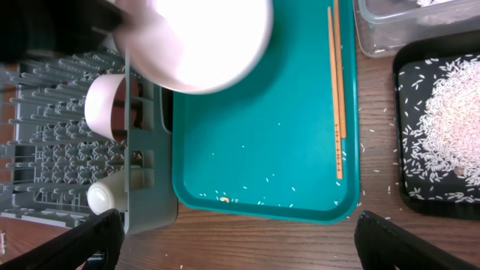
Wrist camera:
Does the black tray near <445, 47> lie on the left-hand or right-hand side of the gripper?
right
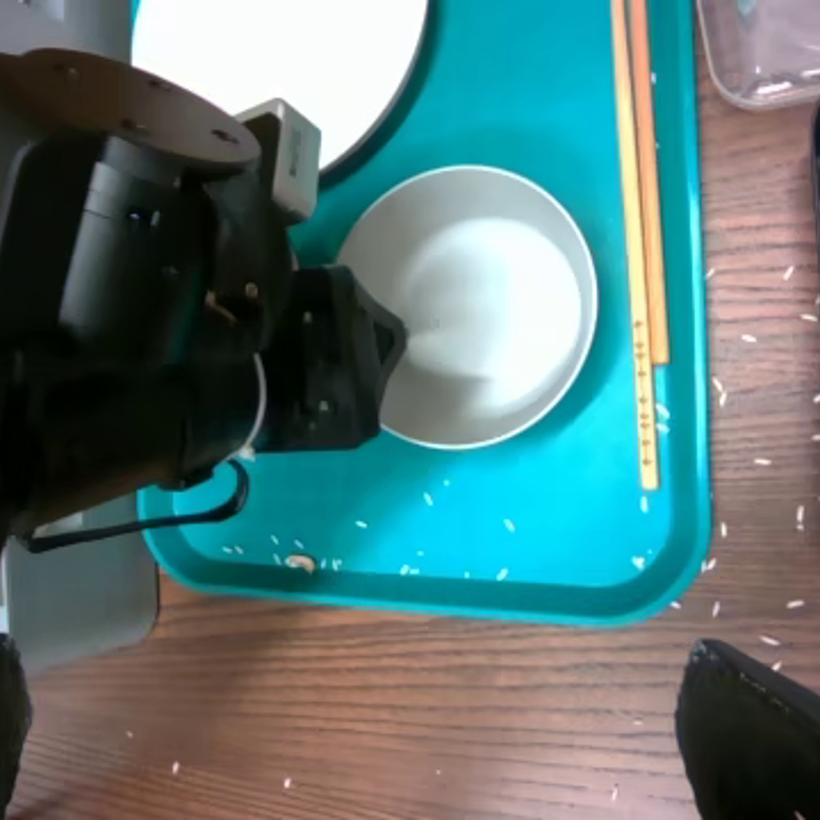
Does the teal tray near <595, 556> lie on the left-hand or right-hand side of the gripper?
right
